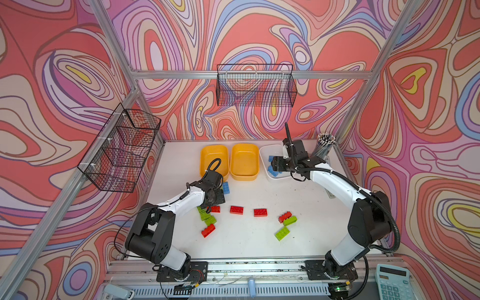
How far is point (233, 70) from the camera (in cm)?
94.4
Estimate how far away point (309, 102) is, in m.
1.084
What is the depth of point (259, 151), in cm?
110.2
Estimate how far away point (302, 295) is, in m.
0.707
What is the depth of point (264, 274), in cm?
74.1
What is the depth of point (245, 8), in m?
0.755
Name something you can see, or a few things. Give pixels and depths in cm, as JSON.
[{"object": "red lego", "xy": [257, 212], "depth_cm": 90.1}, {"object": "green lego", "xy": [282, 234], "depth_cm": 83.4}, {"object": "green lego", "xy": [211, 220], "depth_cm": 86.9}, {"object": "red lego", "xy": [207, 231], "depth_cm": 82.4}, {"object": "green lego right small", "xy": [291, 220], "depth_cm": 86.7}]
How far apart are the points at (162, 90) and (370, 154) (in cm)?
116.4
